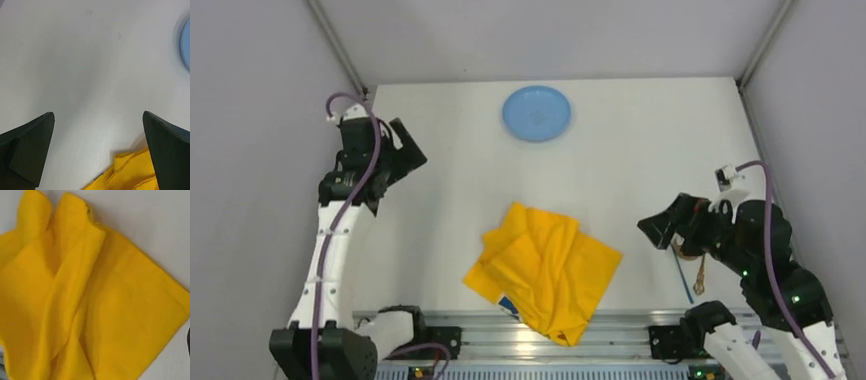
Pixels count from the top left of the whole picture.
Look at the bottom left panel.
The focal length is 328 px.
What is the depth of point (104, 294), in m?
0.424
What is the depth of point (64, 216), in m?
0.476
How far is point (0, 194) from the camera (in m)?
0.569
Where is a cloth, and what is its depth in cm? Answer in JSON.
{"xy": [73, 303], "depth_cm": 41.4}
